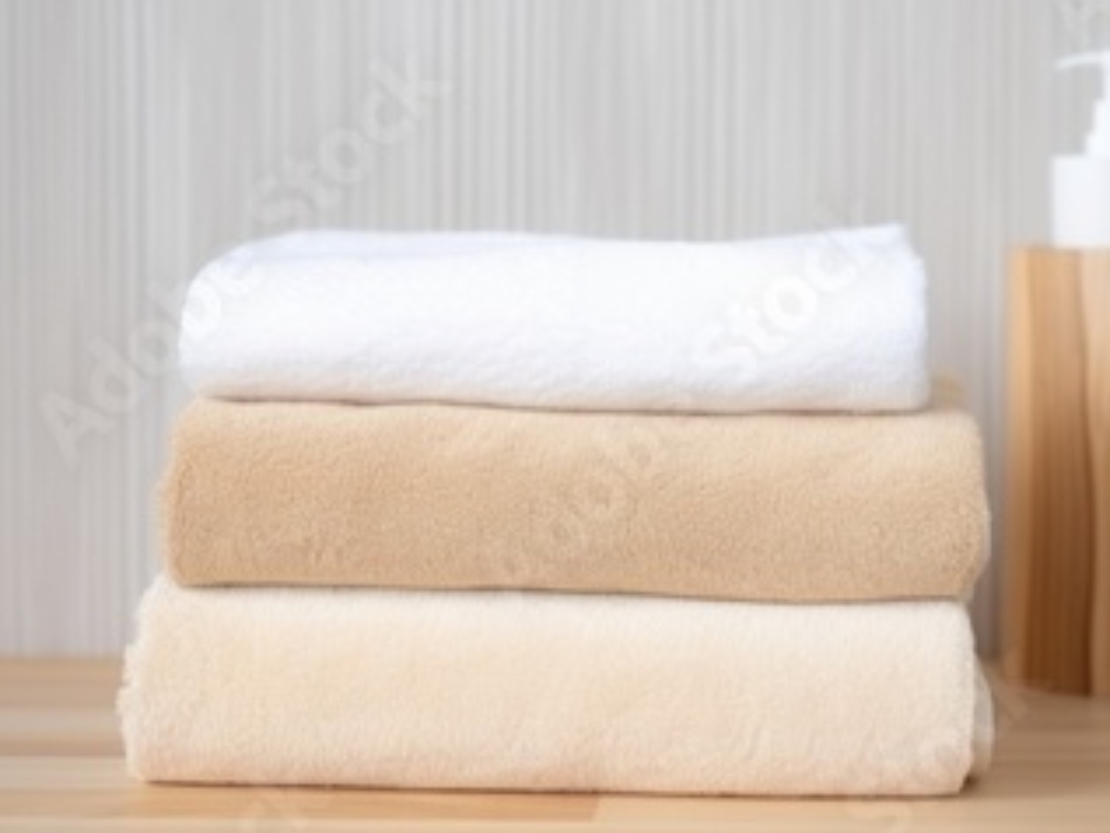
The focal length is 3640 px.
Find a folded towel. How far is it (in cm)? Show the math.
Pixel: (547, 691)
Opposite edges: (127, 684), (989, 705)
Size in the image = √((989 − 127)² + (705 − 684)²) = 862 px
Physical size ≈ 28.6 cm
Depth = focal length × physical size / size in the image = 3640 × 28.6 / 862 = 120.8 cm
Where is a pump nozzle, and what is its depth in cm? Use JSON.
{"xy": [1108, 106], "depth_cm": 138.2}
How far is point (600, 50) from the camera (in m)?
1.439
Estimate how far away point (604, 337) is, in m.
1.225
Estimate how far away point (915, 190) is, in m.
1.449
